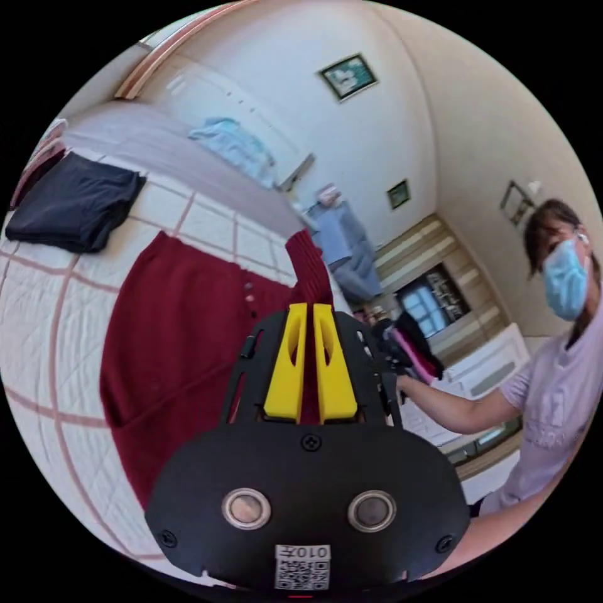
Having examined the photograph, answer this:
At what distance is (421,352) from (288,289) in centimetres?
54.3

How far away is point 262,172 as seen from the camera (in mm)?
1064

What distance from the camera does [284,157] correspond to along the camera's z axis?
130.6 centimetres

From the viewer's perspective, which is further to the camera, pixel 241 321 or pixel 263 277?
pixel 263 277

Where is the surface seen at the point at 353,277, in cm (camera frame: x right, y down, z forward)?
(73.8, -45.3, 252.7)

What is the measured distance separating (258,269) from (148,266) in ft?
1.022

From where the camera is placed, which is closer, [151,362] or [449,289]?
[151,362]

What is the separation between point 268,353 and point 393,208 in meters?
3.381

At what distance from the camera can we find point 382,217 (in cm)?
266.5

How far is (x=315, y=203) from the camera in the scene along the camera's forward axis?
1.908 m

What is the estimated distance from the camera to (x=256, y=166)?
100.5 cm

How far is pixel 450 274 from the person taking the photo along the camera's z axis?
279.1 centimetres

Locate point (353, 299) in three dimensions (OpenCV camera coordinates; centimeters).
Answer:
(87.5, -15.1, 301.9)

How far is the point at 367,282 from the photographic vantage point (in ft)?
10.571

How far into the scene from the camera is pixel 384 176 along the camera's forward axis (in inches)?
73.24

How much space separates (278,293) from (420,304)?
3.668m

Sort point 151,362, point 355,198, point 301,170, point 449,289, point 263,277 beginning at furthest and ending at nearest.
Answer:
point 449,289 > point 355,198 > point 301,170 > point 263,277 > point 151,362

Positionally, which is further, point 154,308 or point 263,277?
point 263,277

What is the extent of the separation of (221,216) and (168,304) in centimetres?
38.9

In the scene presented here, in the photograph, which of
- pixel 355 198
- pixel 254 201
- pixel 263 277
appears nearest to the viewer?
pixel 263 277

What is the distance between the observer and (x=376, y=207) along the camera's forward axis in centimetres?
238.6

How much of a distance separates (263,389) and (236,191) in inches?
34.82

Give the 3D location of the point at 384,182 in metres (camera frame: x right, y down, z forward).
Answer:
(1.136, -1.767, 1.959)
